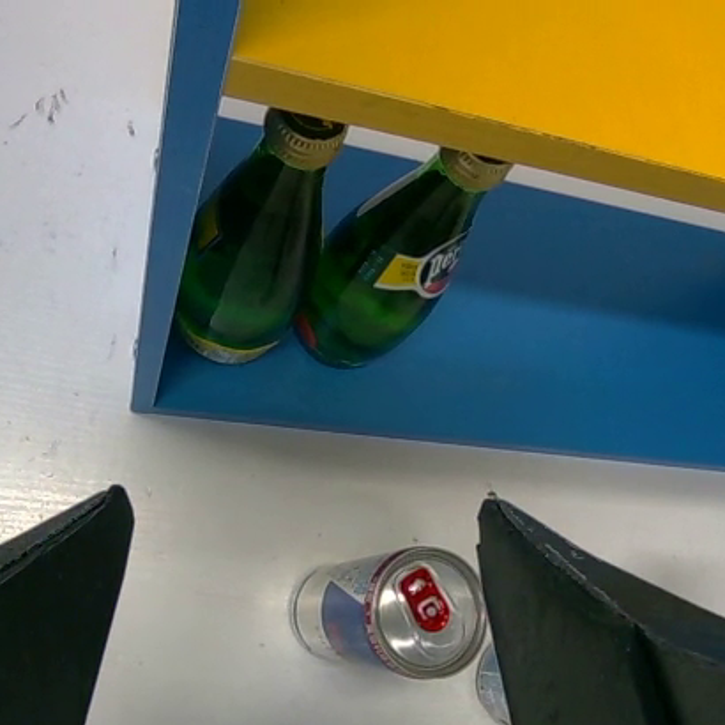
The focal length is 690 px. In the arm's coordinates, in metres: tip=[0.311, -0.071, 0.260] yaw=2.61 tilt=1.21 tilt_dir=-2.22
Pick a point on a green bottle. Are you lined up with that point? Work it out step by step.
Green bottle: at (389, 260)
Going straight down, the gripper lands at: (176, 592)
Gap right in the picture ~ 0.069 m
Gap up in the picture ~ 0.139 m
Picture right, in the arm's axes = (cos(yaw), sin(yaw)) = (cos(2.61), sin(2.61)) = (-0.862, 0.507)
Picture up, in the arm's axes = (-sin(yaw), cos(yaw)) = (-0.507, -0.862)
Move = gap right * picture right + gap up * picture up = 0.069 * (-0.862, 0.507) + 0.139 * (-0.507, -0.862) = (-0.130, -0.085) m
Goal = tip + move = (0.311, -0.071) + (-0.130, -0.085) = (0.181, -0.156) m
Length of the move = sqrt((-0.130)**2 + (-0.085)**2) = 0.155 m
Lined up (within 0.02 m)? 0.155 >= 0.02, so no
